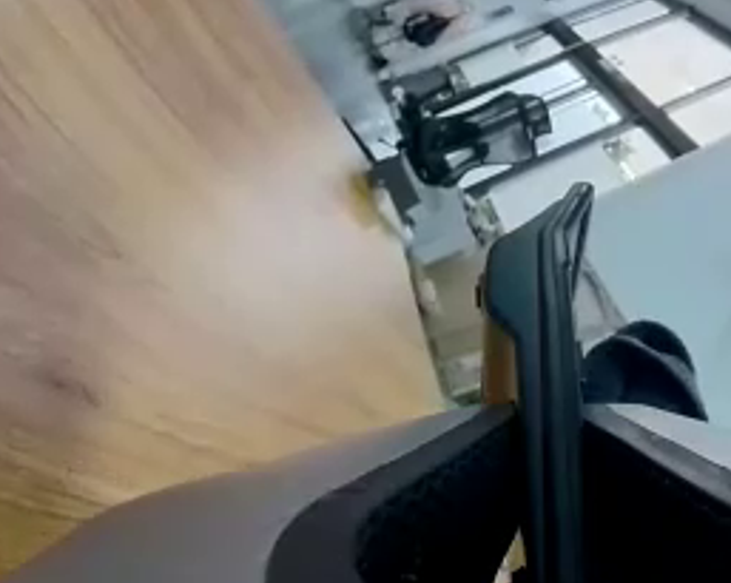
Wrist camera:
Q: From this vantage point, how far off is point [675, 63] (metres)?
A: 3.396
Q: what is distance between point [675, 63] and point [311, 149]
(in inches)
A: 189.9
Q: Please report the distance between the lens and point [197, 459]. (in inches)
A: 11.0
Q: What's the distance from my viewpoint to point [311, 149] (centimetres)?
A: 69.5
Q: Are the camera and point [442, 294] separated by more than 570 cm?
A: No.
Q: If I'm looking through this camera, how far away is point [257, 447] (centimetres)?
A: 33.2
